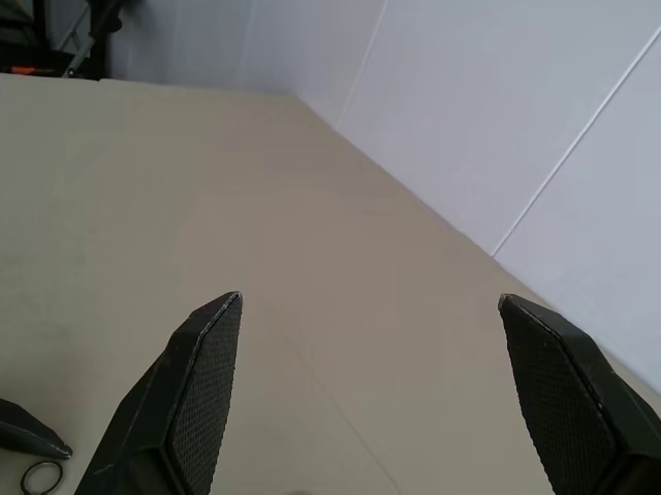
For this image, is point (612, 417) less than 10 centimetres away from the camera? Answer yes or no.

Yes.

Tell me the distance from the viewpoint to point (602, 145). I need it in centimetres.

53.3 centimetres.

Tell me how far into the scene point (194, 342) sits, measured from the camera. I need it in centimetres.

7.9 centimetres.

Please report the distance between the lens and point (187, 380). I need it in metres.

0.072 metres.

